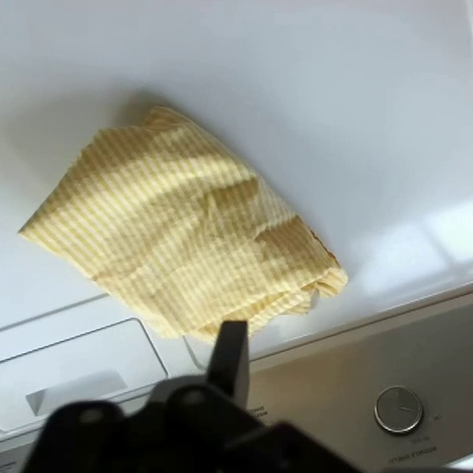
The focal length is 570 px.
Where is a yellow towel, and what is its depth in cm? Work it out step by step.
Pixel: (164, 218)
Edge pixels: (79, 157), (282, 313)
Size in the image = sqrt((282 - 79)^2 + (313 - 157)^2) = 256 px
Real size: about 23.4 cm
Depth = focal length * real size / size in the image = 570 * 23.4 / 256 = 52.1 cm
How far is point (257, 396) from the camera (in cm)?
64.8
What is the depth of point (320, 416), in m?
0.616
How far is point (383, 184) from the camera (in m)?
0.598
